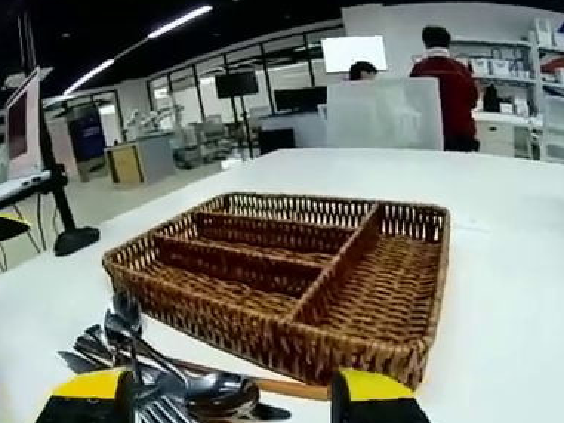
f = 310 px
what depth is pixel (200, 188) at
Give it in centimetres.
79.3cm.
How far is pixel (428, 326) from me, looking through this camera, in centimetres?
17.1cm.
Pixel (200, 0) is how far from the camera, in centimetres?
371.3cm.
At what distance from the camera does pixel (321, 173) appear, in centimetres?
76.8cm.
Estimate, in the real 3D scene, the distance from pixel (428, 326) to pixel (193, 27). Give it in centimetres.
568.5cm.
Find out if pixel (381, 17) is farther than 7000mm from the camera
Nope.
